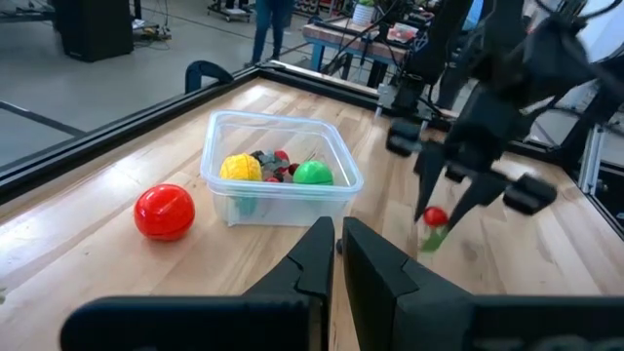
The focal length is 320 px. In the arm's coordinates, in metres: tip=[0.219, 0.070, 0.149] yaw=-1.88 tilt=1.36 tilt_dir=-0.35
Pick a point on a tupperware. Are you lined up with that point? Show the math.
Tupperware: at (343, 167)
Where the gripper would land, going straight down: below the picture
Error right in the picture ≈ 0.040 m
Error up in the picture ≈ 0.225 m
Picture right, in the arm's axes = (cos(yaw), sin(yaw)) = (cos(-1.88), sin(-1.88)) = (-0.304, -0.953)
Picture up, in the arm's axes = (-sin(yaw), cos(yaw)) = (0.953, -0.304)
Move = error right * picture right + error up * picture up = 0.040 * (-0.304, -0.953) + 0.225 * (0.953, -0.304) = (0.202, -0.107) m
Target = tip + move = (0.219, 0.070) + (0.202, -0.107) = (0.421, -0.037) m
Distance to move = sqrt(0.202^2 + (-0.107)^2) = 0.229 m
Lined up (within 0.02 m)? 0.229 >= 0.02, so no
